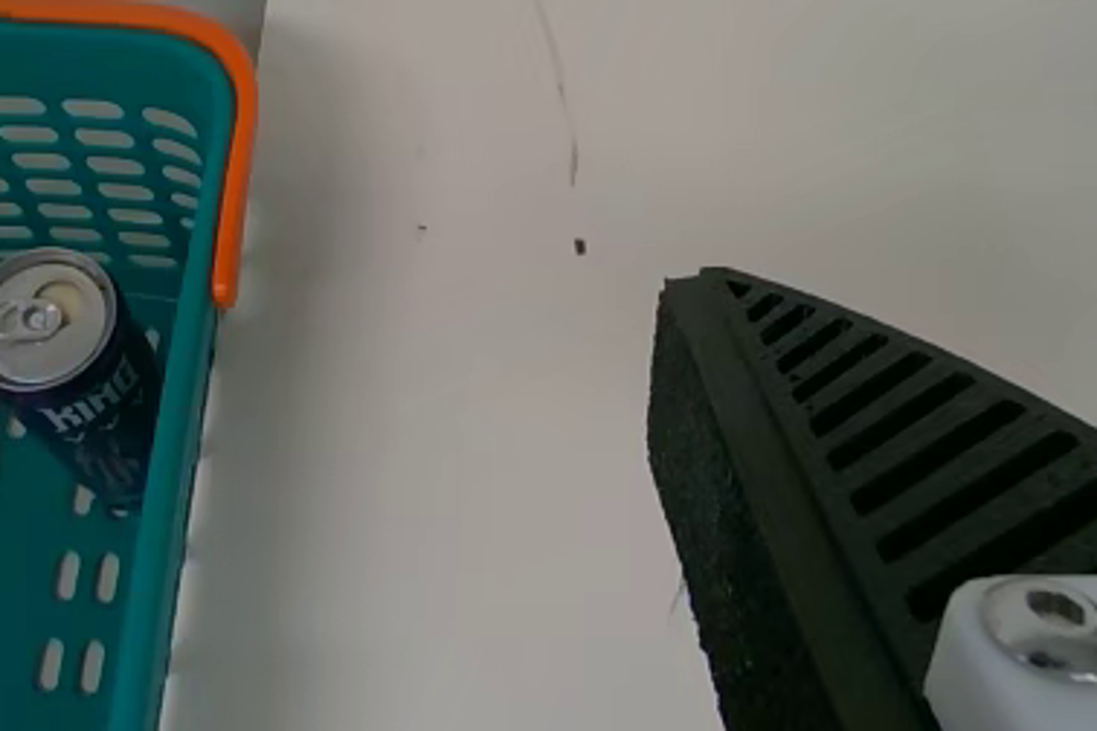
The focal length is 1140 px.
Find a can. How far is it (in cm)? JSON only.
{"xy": [71, 358], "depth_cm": 38.5}
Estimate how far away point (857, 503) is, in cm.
8.5
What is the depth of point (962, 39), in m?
0.45
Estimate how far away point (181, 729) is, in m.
0.34
